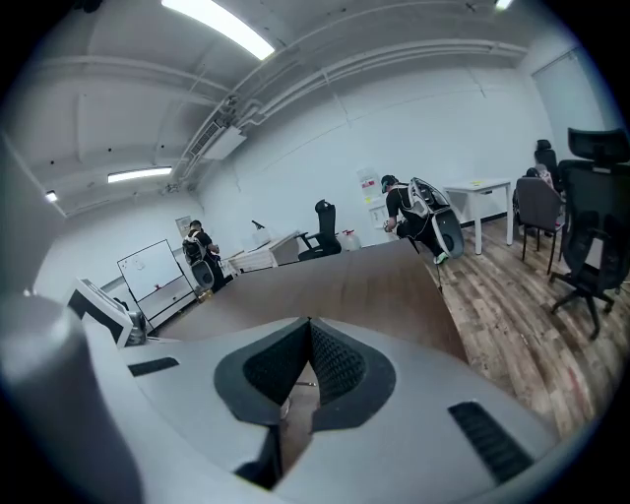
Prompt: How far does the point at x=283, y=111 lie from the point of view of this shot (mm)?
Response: About 2136 millimetres.

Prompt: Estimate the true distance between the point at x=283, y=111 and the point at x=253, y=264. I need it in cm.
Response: 278.1 centimetres or so.

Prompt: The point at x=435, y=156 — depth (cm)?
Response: The camera is 155.9 centimetres from the point at x=435, y=156.

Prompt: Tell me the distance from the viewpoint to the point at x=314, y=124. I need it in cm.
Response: That's 205.7 centimetres.

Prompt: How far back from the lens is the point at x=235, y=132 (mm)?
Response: It's roughly 2055 millimetres from the lens.

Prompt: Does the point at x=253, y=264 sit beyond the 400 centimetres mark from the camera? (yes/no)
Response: no

